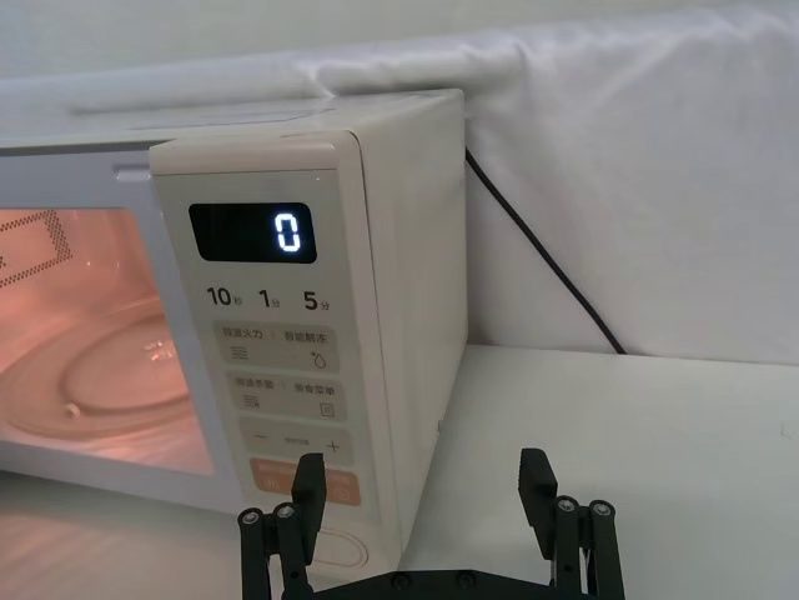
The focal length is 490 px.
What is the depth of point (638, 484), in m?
0.34
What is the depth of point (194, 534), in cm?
32.8
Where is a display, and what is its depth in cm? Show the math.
Location: (231, 231)
Endpoints: (253, 204), (253, 261)
Size in pixels = 261 - 204 = 57 px
Actual size ≈ 2.3 cm
Depth = focal length × actual size / size in pixels = 490 × 2.3 / 57 = 19.8 cm
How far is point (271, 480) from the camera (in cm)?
25.0
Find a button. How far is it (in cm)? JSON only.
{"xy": [279, 438], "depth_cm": 23.5}
